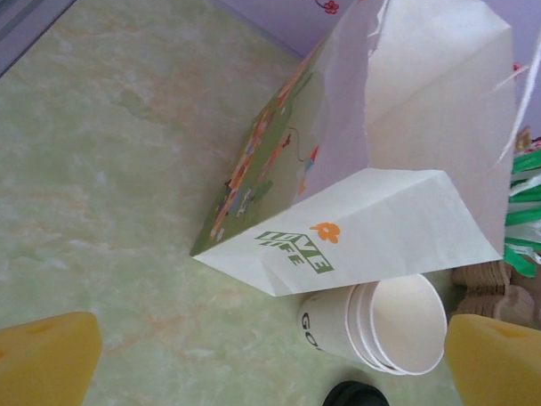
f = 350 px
**How far would I have to move to get from the bag seen at [375, 227] to point [267, 173] in a straight line? Round it.**
around 9 cm

**How far off is point [115, 280] from point [270, 228]? Round it.**
around 18 cm

**I'm checking: the bag seen at [375, 227] further than 33 cm from the camera? (yes/no)**
no

